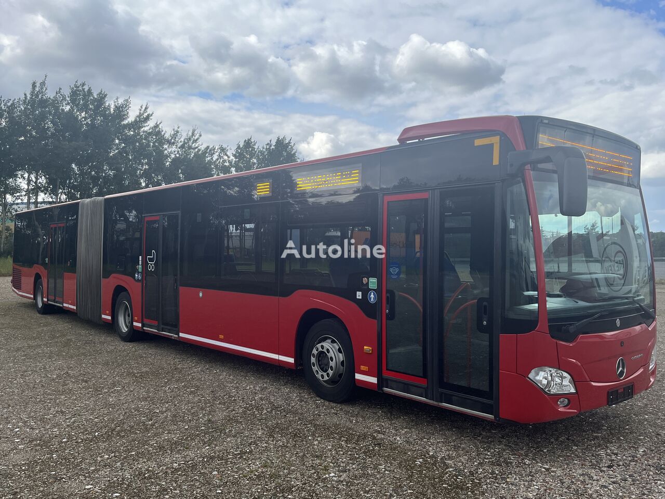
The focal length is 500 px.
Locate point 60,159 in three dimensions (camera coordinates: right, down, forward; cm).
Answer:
(-1856, -610, 3438)

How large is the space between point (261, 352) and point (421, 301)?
2.74 metres

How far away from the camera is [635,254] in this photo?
500 centimetres

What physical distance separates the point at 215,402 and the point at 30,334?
686 cm

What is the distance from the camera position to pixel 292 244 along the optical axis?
252 inches

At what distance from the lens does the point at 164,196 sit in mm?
8883

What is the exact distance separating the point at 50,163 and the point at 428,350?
3621 cm

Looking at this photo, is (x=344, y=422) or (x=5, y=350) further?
(x=5, y=350)

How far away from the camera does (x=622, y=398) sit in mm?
4527

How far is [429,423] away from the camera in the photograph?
5.30 meters

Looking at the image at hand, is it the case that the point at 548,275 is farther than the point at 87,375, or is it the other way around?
the point at 87,375

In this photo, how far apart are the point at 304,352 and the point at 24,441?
3.02 m

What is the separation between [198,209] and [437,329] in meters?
4.76

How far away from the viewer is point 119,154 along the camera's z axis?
126ft

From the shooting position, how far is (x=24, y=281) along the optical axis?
49.2ft

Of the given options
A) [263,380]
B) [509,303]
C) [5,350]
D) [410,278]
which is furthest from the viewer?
[5,350]

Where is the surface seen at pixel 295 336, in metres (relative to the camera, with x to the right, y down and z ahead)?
(-0.46, 1.09, 6.31)

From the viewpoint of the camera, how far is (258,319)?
687cm

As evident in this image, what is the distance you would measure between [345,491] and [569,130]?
12.3 feet

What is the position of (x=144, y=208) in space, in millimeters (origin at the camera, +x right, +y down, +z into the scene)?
(-3509, -770, 9406)

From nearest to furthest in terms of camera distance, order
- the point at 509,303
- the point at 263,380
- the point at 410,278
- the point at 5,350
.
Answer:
the point at 509,303 → the point at 410,278 → the point at 263,380 → the point at 5,350

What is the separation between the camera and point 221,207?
298 inches

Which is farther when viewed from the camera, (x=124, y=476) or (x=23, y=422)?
(x=23, y=422)
